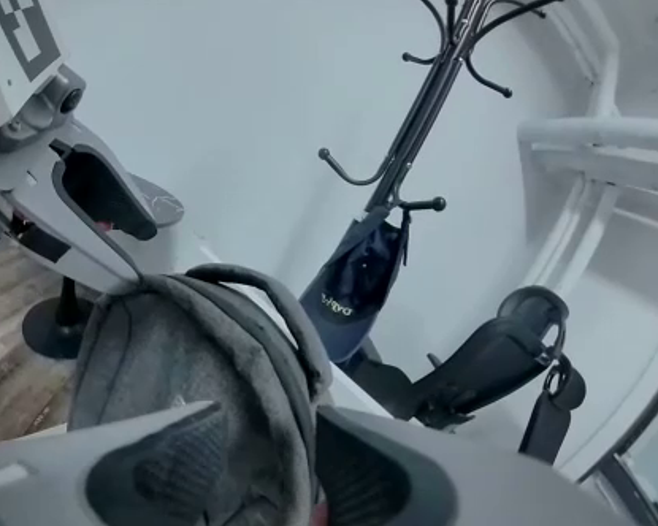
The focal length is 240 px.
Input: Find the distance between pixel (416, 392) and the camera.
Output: 28.3 in
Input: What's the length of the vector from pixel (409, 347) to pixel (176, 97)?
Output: 78.3 in
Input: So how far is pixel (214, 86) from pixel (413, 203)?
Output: 42.5 in
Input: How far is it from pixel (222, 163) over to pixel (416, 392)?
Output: 48.2 in
